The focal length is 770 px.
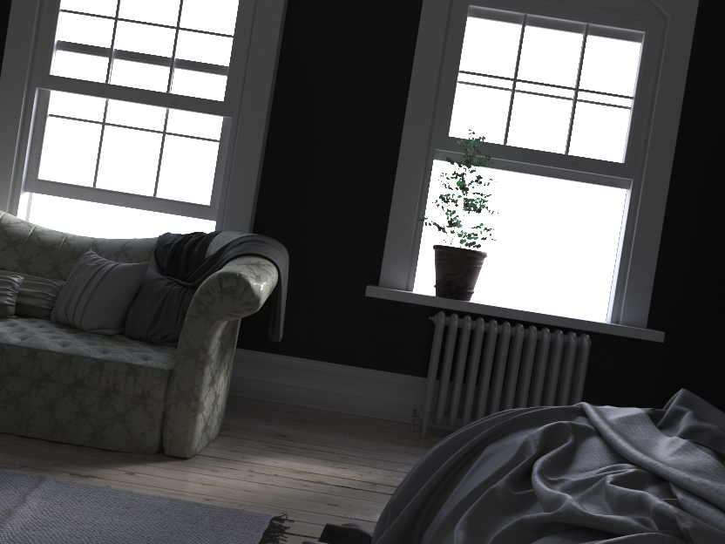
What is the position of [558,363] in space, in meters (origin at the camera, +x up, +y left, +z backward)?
(-0.59, -1.27, -4.97)

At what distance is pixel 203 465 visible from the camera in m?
3.75

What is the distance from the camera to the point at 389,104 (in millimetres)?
5375

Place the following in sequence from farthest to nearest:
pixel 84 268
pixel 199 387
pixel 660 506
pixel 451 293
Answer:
pixel 451 293
pixel 84 268
pixel 199 387
pixel 660 506

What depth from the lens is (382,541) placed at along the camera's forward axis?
2583 mm

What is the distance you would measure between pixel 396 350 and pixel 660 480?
3.54m

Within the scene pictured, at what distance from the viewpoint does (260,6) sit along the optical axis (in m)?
5.27

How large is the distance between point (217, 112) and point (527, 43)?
2.18 metres

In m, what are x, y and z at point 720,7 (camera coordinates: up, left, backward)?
(1.83, -2.48, -5.25)

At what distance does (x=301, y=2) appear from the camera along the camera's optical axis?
539 centimetres

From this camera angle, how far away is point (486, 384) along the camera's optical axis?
5.00 m

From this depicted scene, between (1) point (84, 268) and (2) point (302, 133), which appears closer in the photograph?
(1) point (84, 268)

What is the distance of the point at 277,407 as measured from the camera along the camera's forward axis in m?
5.26

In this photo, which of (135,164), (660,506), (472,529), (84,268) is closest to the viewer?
(660,506)

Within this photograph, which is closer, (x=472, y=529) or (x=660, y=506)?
(x=660, y=506)

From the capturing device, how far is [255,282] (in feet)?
12.4

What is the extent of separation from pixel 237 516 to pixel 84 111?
345 cm

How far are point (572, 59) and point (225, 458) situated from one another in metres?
3.45

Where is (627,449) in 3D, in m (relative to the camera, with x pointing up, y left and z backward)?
(-0.49, -0.73, -2.11)

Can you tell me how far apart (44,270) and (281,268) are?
5.39ft

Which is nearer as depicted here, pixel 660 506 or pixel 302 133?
pixel 660 506

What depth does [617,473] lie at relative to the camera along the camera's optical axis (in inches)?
75.7

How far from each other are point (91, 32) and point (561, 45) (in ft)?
10.6
